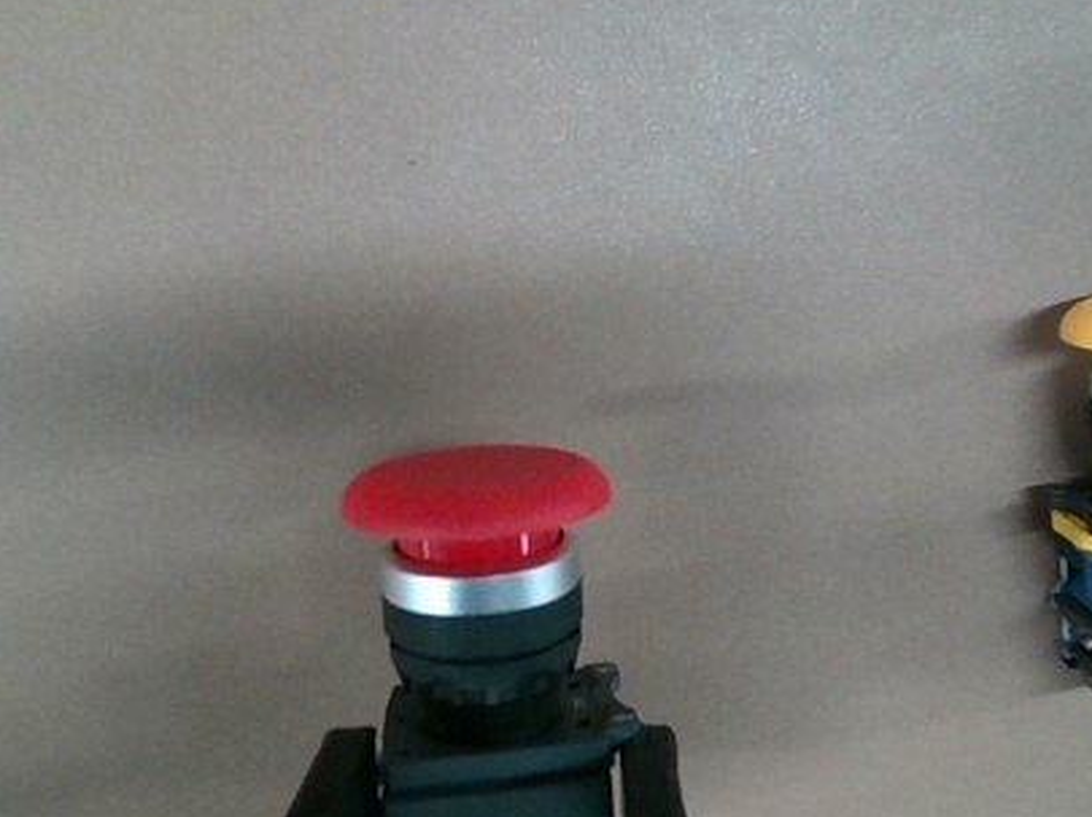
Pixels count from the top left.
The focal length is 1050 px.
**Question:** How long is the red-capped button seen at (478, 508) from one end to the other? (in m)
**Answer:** It measures roughly 0.036 m.

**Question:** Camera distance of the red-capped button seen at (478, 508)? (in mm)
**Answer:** It's roughly 143 mm from the lens.

